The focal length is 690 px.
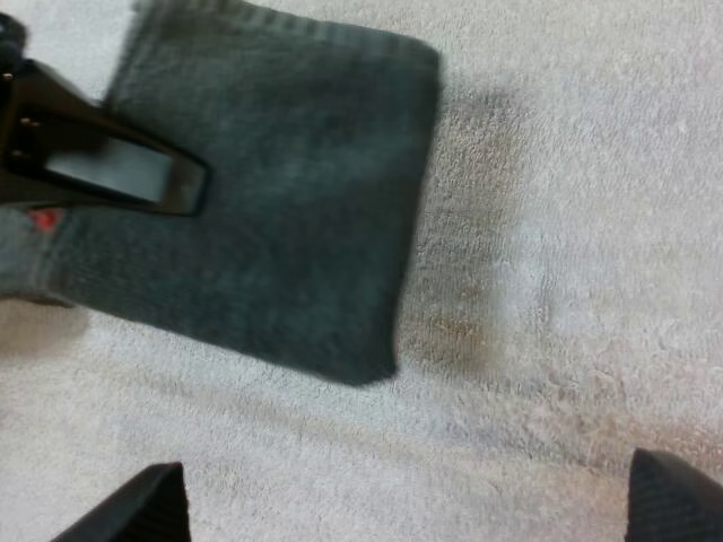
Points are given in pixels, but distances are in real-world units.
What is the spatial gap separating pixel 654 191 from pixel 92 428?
386 mm

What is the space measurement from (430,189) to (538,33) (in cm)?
10.4

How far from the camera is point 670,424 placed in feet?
1.009

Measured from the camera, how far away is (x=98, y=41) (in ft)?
1.913

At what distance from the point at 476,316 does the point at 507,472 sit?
0.262 ft

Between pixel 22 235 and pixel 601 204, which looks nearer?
pixel 601 204

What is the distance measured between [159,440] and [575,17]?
0.356m

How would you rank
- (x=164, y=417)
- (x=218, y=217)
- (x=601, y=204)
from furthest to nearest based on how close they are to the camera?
(x=164, y=417) > (x=601, y=204) > (x=218, y=217)

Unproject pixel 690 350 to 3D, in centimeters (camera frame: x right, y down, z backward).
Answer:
(14.4, 3.1, -31.1)

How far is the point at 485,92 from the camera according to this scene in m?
0.394

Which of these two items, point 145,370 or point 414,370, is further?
point 145,370

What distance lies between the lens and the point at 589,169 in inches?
13.92

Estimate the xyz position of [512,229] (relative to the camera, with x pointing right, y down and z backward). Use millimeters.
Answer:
(76, -27, -365)

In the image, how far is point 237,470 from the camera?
41.2 cm

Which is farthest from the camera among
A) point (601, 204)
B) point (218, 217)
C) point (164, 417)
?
point (164, 417)

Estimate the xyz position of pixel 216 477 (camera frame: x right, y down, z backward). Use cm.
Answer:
(-9.3, 11.8, -41.8)

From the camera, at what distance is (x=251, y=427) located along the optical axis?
0.415 metres

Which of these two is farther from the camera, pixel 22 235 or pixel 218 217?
pixel 22 235

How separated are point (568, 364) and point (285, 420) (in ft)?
0.549

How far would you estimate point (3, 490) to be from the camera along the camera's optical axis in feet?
1.651

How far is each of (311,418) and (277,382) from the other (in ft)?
0.109

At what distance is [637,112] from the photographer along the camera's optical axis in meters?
0.349

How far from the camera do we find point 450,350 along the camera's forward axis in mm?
366
